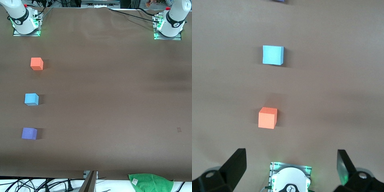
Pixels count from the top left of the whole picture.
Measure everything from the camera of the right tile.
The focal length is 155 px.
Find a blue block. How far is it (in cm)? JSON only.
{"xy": [272, 55], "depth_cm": 51.3}
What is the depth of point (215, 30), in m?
0.546
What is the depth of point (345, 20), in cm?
53.4
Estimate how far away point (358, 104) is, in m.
0.628
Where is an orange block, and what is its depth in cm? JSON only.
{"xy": [267, 117], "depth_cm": 58.4}
